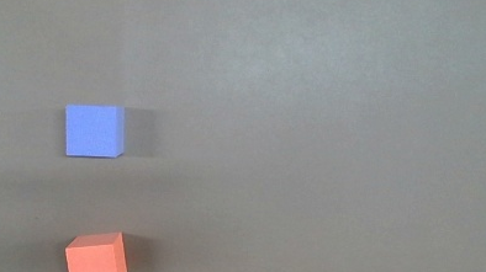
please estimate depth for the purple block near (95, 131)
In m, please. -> 0.570 m
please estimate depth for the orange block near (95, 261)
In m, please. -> 0.602 m
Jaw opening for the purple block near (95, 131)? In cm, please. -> 6.9 cm
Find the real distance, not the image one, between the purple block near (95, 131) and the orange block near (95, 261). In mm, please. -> 164 mm
